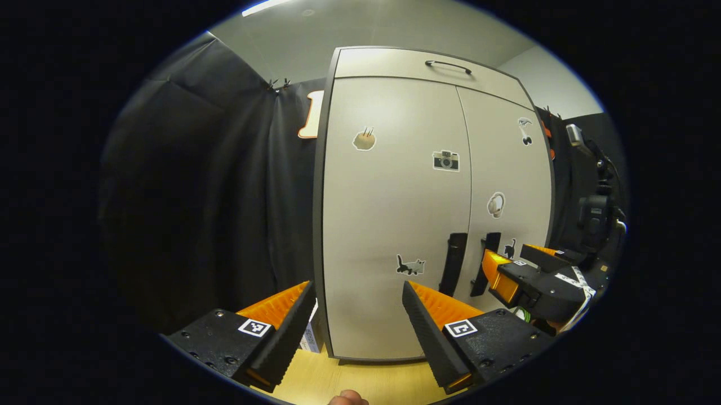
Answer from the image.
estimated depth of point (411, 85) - 10.4 inches.
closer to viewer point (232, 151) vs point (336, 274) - Point (336, 274).
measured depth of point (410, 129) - 10.7 inches.
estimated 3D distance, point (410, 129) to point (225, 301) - 33.3 inches.
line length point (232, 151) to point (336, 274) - 24.7 inches.
